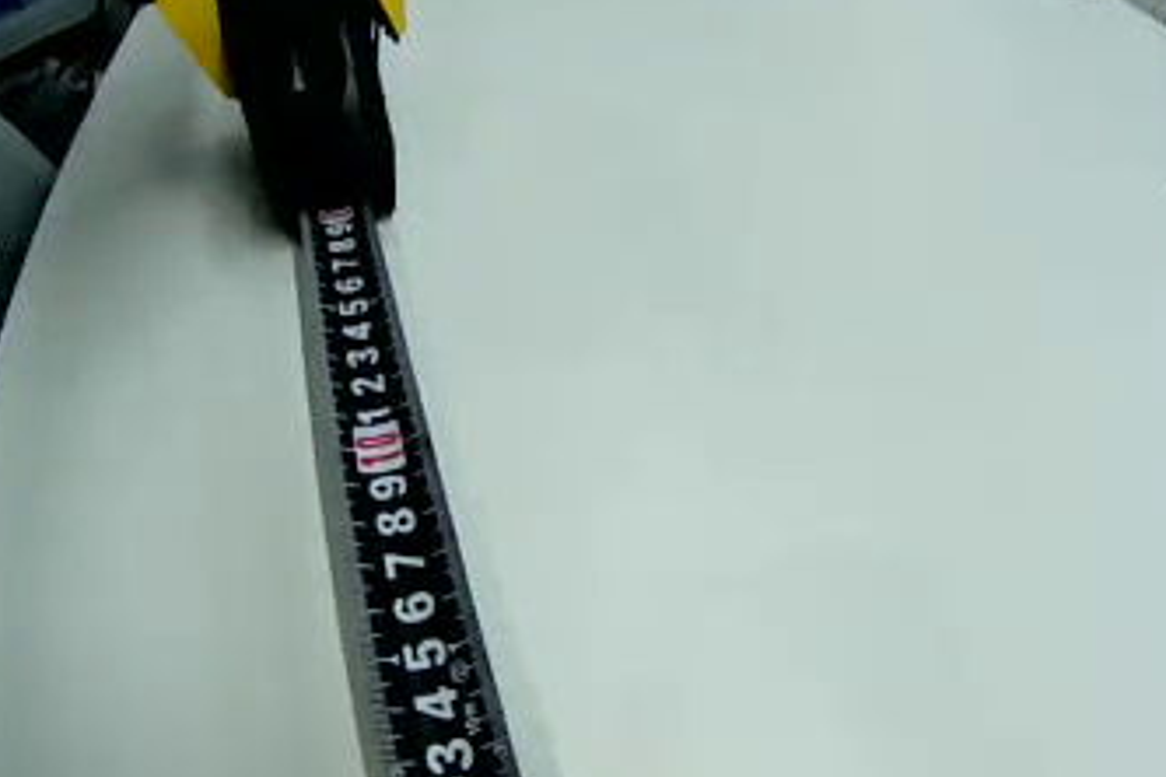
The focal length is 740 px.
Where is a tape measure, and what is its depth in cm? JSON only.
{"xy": [428, 712], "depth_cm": 12.9}
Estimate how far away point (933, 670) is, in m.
0.138
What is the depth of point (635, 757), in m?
0.135
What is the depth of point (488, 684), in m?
0.132
